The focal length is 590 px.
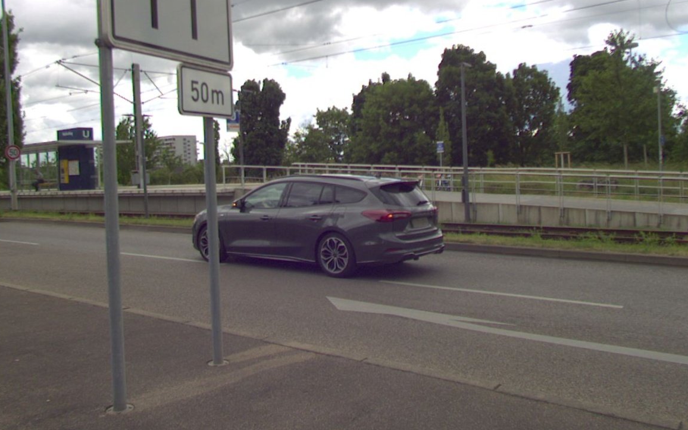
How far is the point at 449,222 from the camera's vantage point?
7813 millimetres

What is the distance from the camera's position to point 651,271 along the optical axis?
8.73 metres

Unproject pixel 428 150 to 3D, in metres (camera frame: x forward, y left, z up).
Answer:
(42.86, -6.06, 4.52)

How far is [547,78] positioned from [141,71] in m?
31.6

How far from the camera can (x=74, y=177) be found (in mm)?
34022

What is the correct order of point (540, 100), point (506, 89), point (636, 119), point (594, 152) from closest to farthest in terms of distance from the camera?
point (636, 119) < point (594, 152) < point (506, 89) < point (540, 100)

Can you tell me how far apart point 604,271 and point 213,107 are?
6767 mm

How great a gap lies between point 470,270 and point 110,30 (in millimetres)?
7013

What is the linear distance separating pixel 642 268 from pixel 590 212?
7.83m

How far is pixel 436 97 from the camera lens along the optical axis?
150 feet

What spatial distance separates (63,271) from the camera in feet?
31.5

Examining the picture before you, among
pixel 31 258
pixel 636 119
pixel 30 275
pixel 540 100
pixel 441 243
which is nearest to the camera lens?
pixel 441 243

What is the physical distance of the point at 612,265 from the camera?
30.3 feet

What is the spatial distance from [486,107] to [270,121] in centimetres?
2284

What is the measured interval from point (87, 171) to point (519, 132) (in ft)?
100.0

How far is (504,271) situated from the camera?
29.0ft

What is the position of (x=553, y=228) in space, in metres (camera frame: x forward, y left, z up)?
(15.56, -5.37, -0.31)

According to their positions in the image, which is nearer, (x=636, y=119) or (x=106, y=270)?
(x=106, y=270)

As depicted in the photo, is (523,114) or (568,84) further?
(523,114)

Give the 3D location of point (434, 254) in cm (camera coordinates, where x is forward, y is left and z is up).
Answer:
(769, -114, -48)

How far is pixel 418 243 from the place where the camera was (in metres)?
7.75

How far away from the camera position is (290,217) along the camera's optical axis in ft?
29.4
